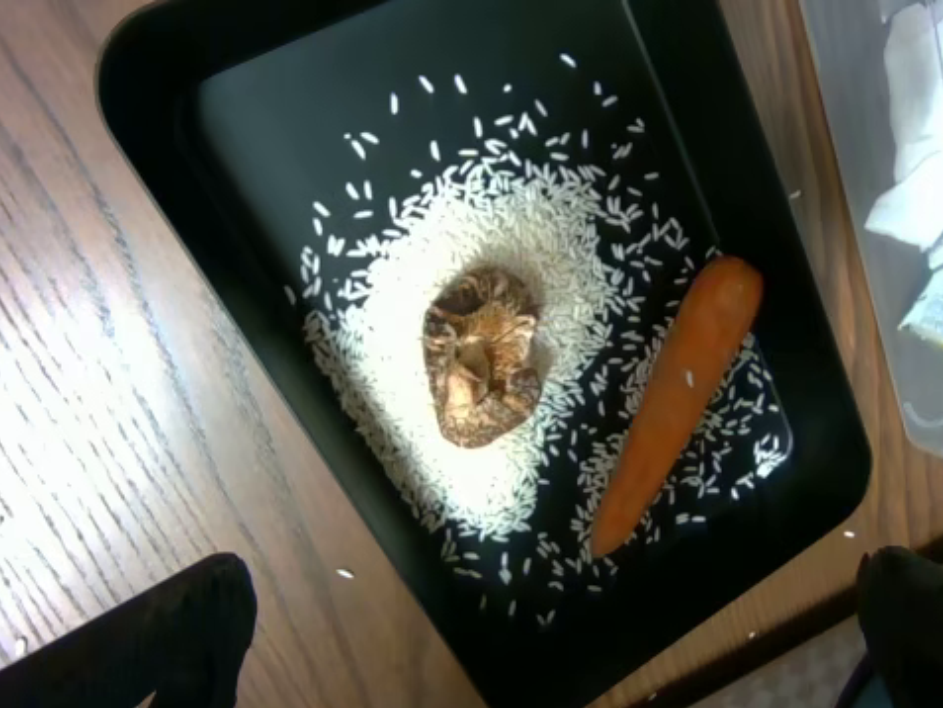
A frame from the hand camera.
tool tip to the black tray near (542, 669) = 20.4 cm
the carrot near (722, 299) lateral side relative to the gripper = right
the carrot camera depth = 25.1 cm
